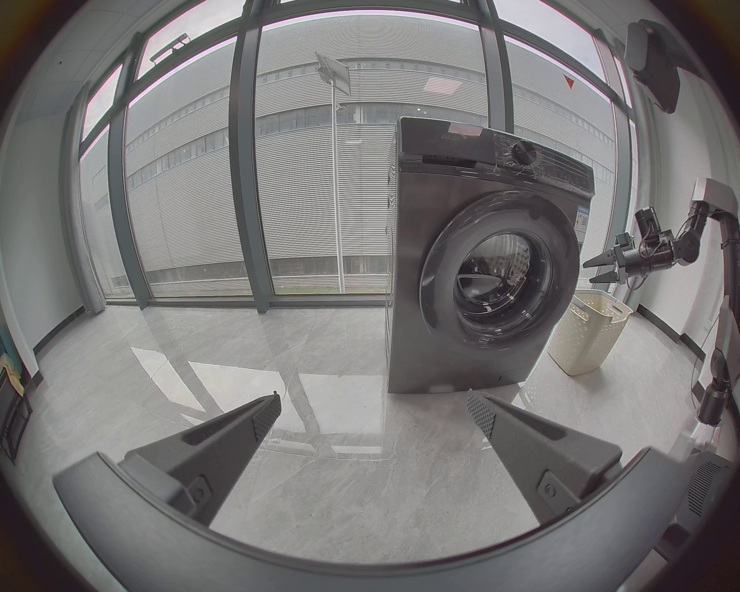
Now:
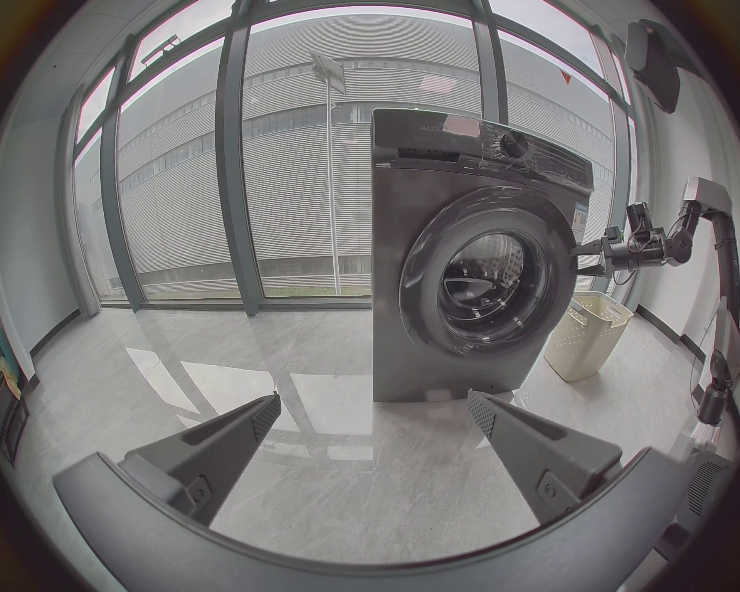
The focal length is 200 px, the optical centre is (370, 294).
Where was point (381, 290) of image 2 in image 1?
[402, 286]
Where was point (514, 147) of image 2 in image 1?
[524, 156]
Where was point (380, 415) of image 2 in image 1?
[394, 406]
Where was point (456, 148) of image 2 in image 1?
[473, 156]
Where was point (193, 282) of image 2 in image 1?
[202, 280]
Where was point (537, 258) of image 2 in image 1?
[543, 255]
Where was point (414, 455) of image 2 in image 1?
[429, 443]
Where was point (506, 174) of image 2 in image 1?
[516, 180]
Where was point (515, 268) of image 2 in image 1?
[522, 266]
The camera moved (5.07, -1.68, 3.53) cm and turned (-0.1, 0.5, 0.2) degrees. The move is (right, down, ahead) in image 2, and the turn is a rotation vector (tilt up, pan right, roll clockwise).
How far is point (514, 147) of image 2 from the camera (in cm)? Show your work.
Match in image 1: (524, 156)
Lens distortion: too large to triangulate
Depth ≈ 29.1 cm
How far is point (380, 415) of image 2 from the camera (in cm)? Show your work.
Match in image 1: (394, 406)
Lens distortion: too large to triangulate
Depth ≈ 62.4 cm
